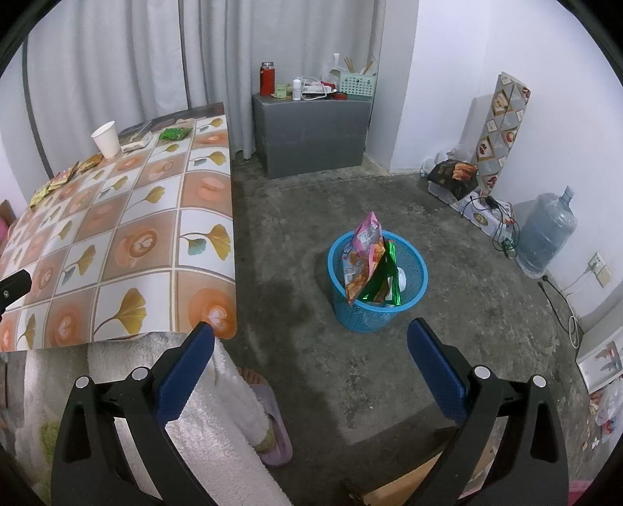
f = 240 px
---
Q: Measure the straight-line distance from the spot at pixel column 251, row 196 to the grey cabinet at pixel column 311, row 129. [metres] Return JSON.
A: {"estimate_m": 0.444}
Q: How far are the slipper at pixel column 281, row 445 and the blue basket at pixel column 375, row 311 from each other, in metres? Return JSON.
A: {"estimate_m": 0.398}
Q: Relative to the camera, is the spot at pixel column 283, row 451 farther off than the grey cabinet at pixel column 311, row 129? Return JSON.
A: {"estimate": false}
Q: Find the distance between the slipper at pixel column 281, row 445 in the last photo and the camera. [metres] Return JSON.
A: {"estimate_m": 0.443}
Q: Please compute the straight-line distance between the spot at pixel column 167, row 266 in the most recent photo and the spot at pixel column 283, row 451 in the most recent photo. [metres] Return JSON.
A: {"estimate_m": 0.512}
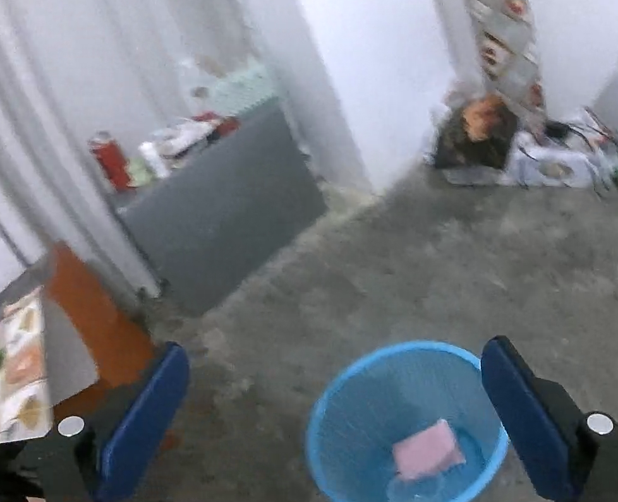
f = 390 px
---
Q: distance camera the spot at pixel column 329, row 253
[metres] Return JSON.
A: {"estimate_m": 1.140}
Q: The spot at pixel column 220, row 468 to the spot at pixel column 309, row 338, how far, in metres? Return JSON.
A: {"estimate_m": 0.372}
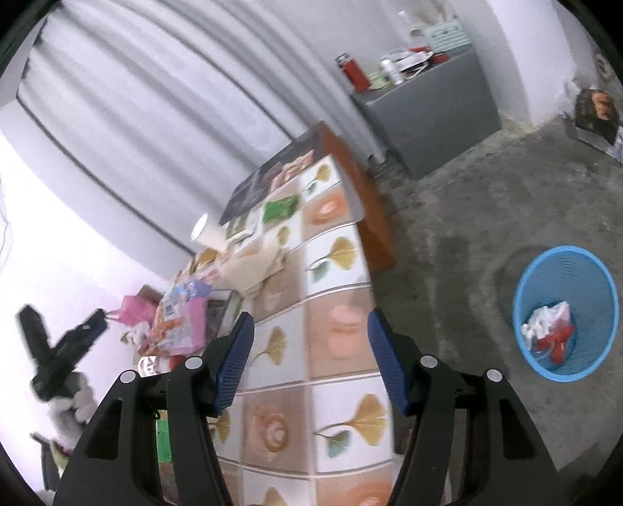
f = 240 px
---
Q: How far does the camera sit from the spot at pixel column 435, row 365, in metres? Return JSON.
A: {"estimate_m": 0.071}
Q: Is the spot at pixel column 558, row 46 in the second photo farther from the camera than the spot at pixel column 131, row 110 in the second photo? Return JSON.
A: {"estimate": false}
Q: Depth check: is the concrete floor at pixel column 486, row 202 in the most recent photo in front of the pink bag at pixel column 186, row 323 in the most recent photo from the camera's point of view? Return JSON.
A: {"estimate": false}
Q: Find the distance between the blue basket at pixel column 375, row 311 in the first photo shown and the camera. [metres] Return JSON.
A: {"estimate_m": 0.493}
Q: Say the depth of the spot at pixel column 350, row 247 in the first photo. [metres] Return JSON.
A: {"estimate_m": 0.608}
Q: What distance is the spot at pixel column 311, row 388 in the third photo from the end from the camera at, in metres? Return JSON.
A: {"estimate_m": 0.569}
